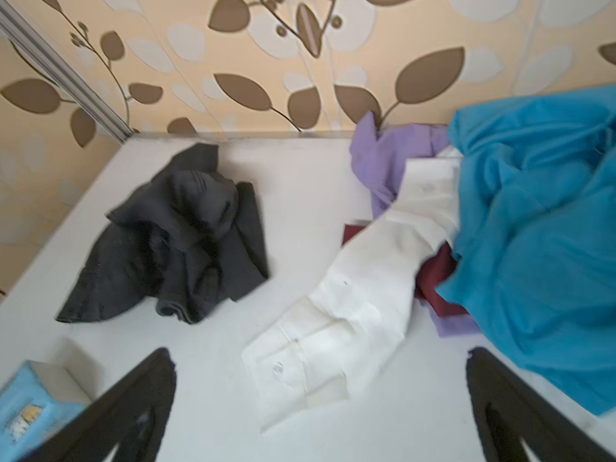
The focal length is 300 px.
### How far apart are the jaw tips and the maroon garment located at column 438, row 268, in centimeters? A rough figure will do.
25 centimeters

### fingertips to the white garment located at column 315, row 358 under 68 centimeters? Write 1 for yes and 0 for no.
1

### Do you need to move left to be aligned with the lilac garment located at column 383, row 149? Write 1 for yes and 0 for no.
0

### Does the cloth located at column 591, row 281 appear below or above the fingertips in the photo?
above

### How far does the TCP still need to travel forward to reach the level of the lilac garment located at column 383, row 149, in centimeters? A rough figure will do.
36 centimeters

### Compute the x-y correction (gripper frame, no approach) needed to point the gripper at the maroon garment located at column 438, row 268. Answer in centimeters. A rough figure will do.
13 centimeters to the right; 11 centimeters down

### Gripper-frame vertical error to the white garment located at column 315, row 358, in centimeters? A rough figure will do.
22 centimeters down

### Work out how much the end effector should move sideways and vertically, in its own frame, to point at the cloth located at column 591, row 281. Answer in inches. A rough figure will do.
9 inches to the right; 3 inches down

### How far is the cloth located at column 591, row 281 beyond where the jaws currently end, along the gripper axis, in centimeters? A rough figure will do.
12 centimeters

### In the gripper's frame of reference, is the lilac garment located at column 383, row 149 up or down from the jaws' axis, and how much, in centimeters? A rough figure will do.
5 centimeters down

